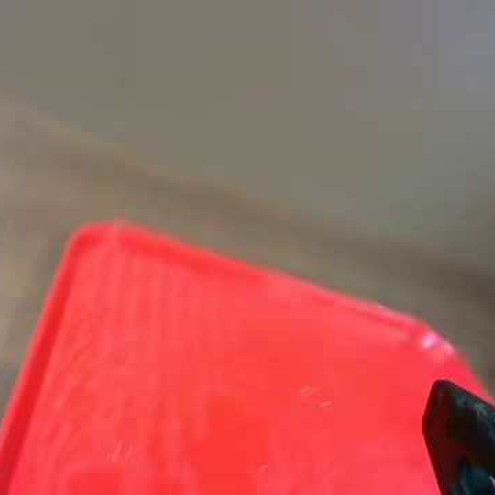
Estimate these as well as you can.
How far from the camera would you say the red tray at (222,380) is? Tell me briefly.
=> Roughly 32.5 centimeters from the viewpoint.
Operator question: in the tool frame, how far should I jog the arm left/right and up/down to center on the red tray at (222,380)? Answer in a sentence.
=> Shift 1.5 centimeters to the right and 15.7 centimeters down.
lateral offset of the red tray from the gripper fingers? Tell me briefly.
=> Something like 1.5 centimeters to the right.
